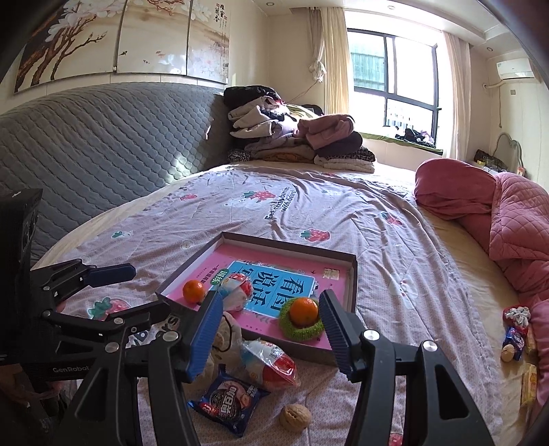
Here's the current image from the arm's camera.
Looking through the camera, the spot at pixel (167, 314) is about 0.146 m away.
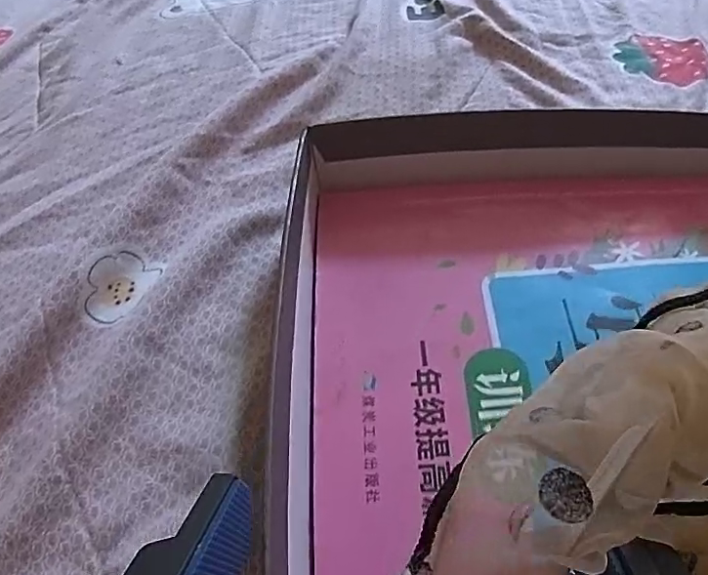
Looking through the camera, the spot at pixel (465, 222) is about 0.223 m away.
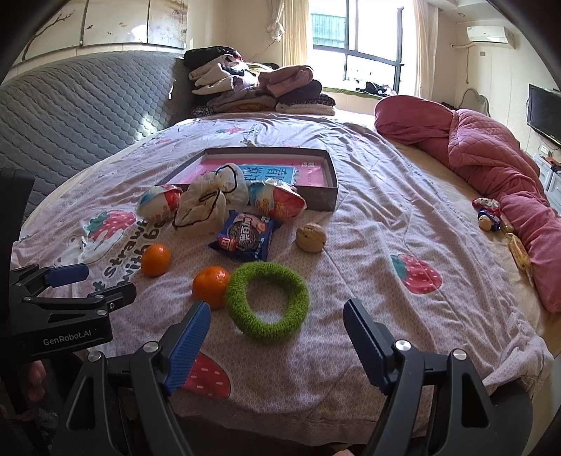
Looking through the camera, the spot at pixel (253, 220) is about 0.247 m away.
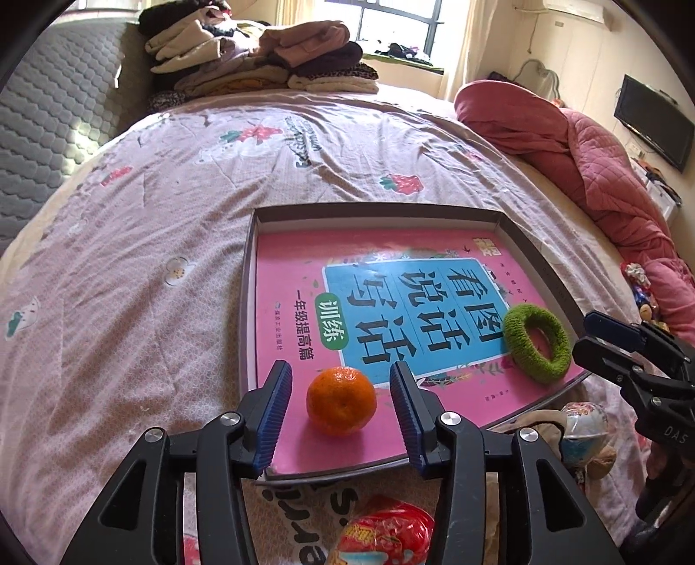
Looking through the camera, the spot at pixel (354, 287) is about 0.225 m away.
